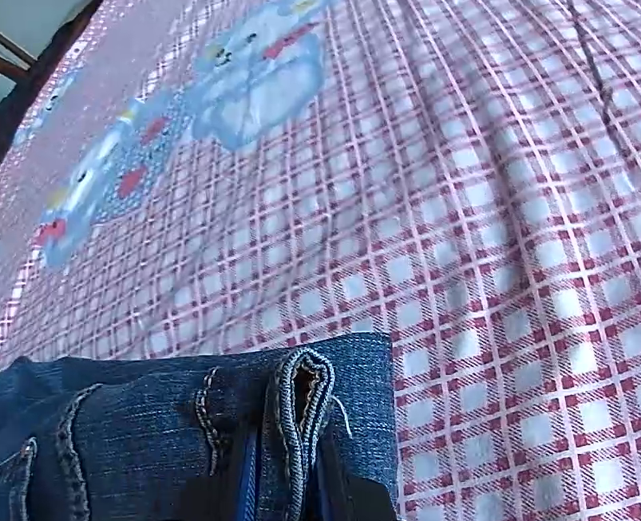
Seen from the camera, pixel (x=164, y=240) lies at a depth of 24.5 centimeters.
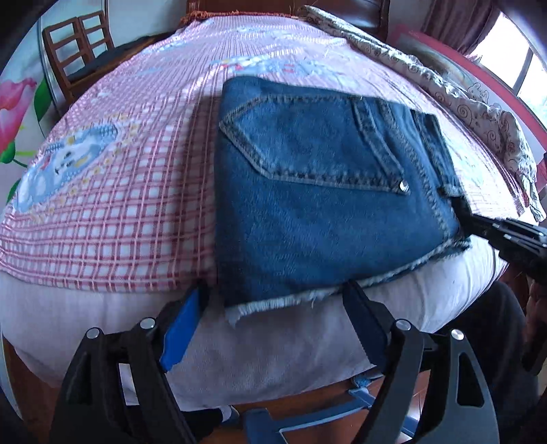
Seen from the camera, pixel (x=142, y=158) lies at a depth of 15.0 centimeters.
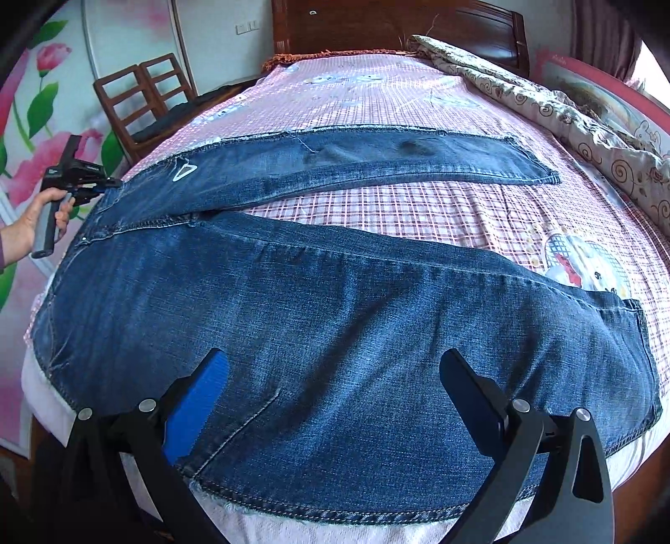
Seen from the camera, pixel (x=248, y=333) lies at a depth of 16.4 centimeters.
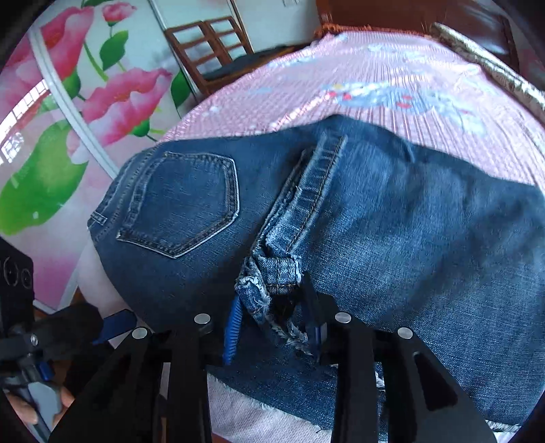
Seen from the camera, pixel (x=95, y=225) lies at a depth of 21.8 centimeters.
